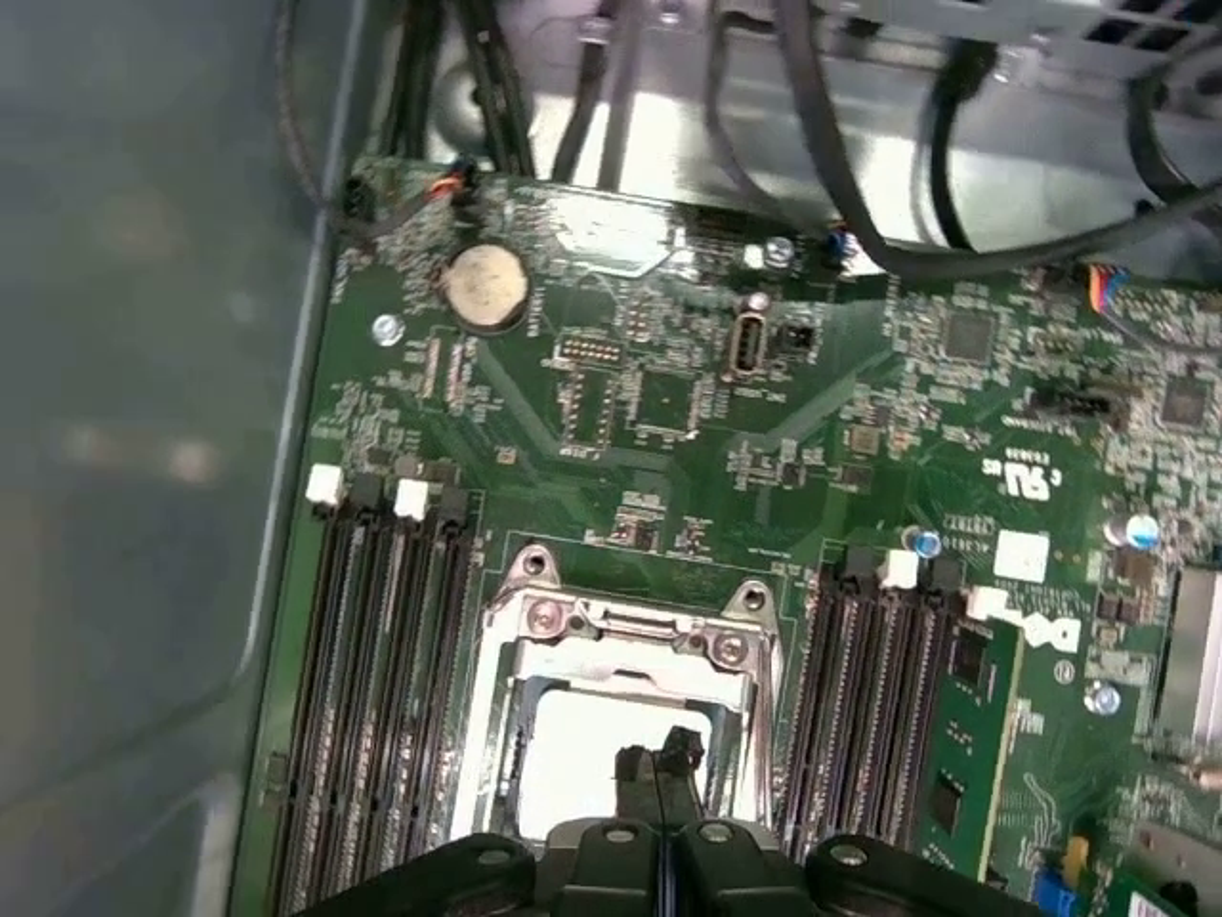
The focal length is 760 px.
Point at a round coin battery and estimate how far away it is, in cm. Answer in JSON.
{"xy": [485, 285], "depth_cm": 18.7}
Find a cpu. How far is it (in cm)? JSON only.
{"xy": [583, 755], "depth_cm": 18.4}
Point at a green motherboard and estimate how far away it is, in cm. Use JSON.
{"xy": [671, 402], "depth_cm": 19.3}
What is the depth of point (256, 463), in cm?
17.4
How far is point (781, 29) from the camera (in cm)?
12.9
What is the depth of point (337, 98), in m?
0.18
